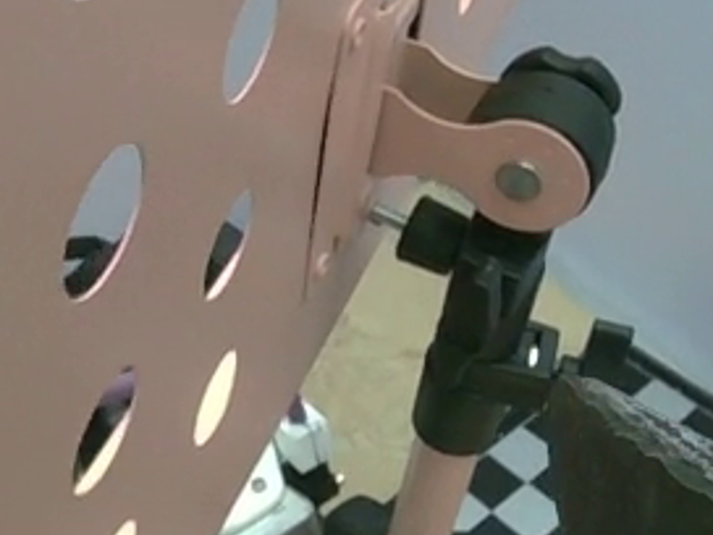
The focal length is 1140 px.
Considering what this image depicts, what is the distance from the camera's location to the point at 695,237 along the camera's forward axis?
0.860 meters

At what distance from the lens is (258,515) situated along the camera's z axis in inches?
15.82

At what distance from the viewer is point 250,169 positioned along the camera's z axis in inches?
7.28

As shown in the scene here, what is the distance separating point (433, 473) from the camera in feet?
1.116

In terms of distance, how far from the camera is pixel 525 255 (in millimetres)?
289

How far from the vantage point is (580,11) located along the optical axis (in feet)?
2.898

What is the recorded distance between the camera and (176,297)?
0.168 metres

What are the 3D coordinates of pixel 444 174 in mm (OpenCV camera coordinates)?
(20, -22, 272)

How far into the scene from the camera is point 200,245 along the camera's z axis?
0.562ft

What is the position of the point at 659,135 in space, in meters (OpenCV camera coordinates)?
(0.216, -0.096, 0.856)

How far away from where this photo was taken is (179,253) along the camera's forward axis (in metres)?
0.163
